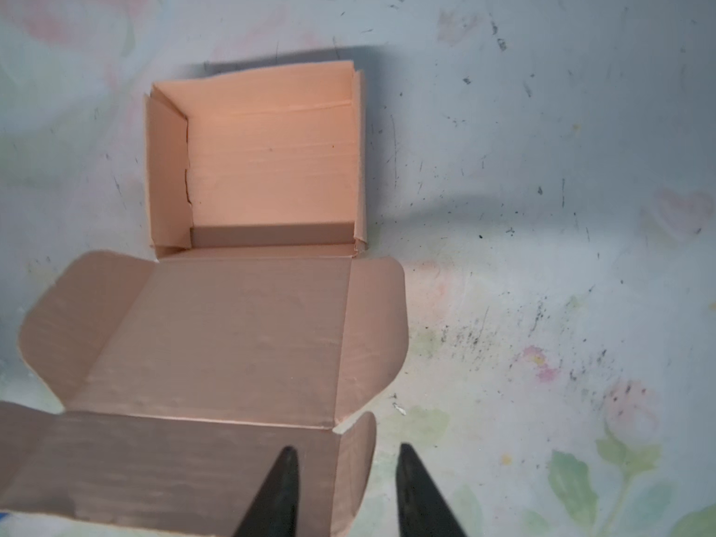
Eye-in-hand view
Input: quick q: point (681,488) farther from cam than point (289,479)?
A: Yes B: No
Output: A
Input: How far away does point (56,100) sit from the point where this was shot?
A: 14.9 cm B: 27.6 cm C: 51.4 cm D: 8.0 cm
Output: B
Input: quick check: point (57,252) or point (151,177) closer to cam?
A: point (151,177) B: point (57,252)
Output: A
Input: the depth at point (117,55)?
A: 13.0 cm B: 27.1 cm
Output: B
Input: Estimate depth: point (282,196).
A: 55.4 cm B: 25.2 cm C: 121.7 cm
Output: B
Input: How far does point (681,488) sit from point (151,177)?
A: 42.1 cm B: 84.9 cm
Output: A
